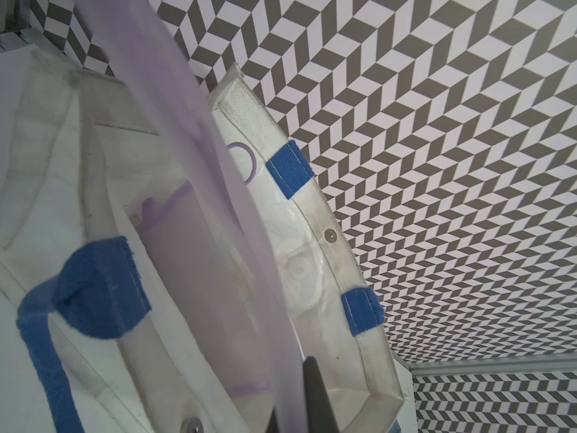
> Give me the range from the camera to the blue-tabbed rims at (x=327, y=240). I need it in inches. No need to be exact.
About 10 inches
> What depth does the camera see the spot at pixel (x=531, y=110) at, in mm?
About 301 millimeters
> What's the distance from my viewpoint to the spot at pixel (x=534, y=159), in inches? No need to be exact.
About 13 inches
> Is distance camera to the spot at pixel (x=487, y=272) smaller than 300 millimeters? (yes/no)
No
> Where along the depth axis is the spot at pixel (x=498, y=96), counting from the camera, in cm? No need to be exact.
About 30 centimeters
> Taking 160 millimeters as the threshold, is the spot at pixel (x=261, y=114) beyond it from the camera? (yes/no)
Yes
